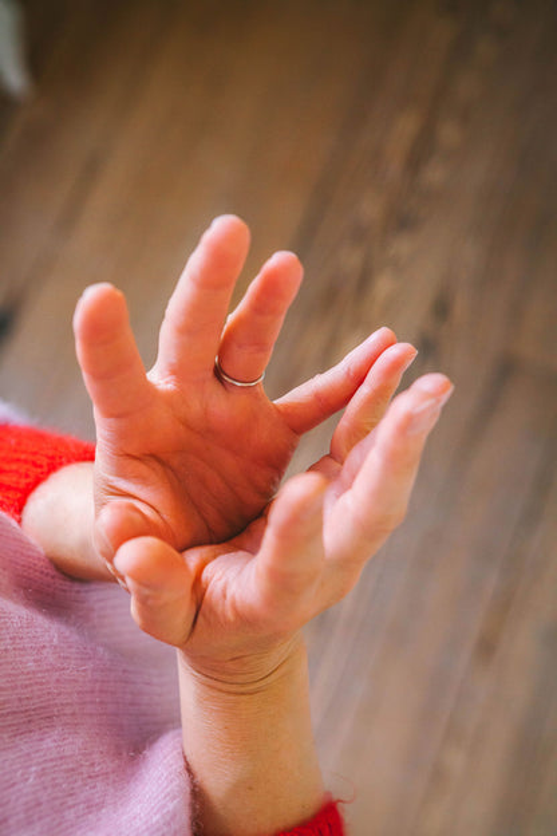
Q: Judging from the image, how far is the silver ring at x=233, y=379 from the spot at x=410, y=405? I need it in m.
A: Roughly 0.09 m.
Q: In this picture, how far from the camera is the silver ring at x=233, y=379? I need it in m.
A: Roughly 0.46 m.
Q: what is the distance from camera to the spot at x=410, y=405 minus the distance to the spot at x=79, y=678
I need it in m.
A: Roughly -0.11 m.
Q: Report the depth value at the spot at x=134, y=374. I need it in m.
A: Roughly 0.42 m.
